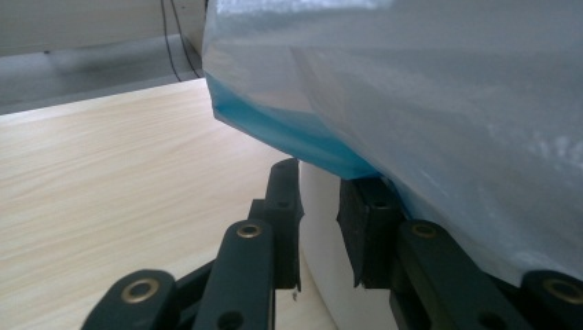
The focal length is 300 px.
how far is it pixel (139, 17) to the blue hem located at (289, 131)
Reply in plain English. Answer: It's about 55.0in.
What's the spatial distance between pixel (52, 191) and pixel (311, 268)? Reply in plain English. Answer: They're about 8.4in apart.
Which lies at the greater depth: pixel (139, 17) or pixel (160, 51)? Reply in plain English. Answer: I'd go with pixel (160, 51).
